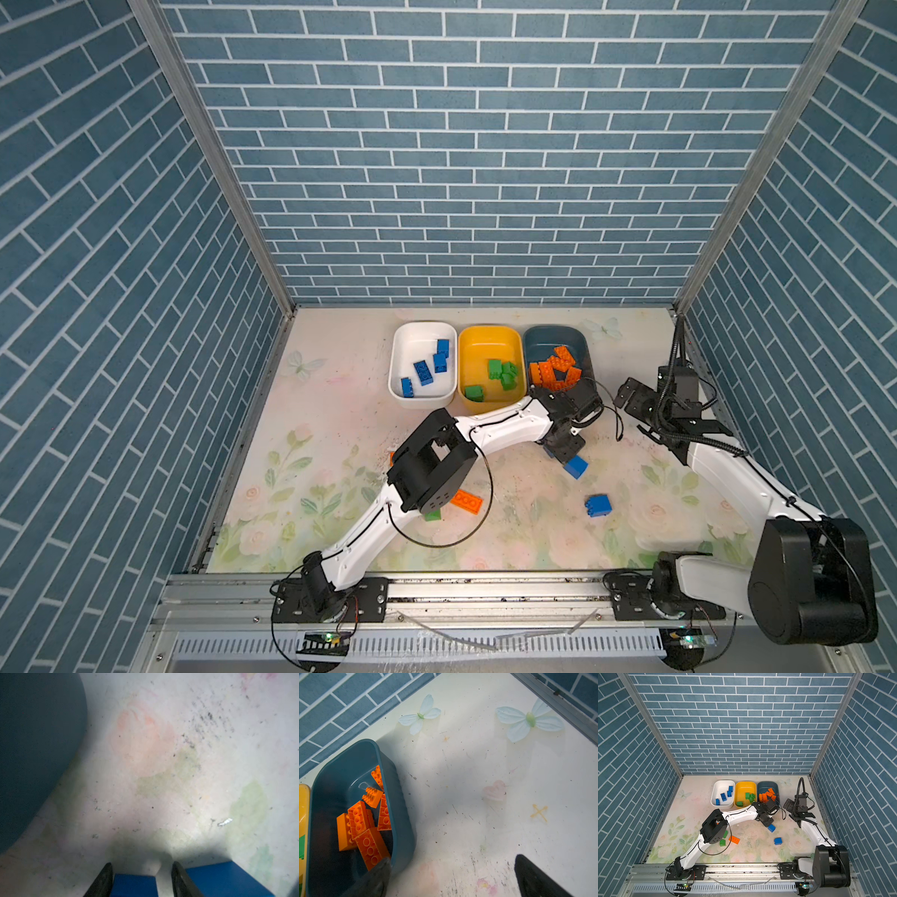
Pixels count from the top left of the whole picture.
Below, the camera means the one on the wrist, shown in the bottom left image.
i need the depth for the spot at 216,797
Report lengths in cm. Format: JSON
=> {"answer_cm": 9.7}
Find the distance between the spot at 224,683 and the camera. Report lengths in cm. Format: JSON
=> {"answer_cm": 9.6}
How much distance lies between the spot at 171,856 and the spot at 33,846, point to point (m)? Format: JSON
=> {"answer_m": 0.102}
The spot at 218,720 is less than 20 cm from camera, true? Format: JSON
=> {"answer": true}
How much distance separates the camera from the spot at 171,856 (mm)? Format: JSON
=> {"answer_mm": 94}
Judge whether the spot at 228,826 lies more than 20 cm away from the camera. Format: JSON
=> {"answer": false}
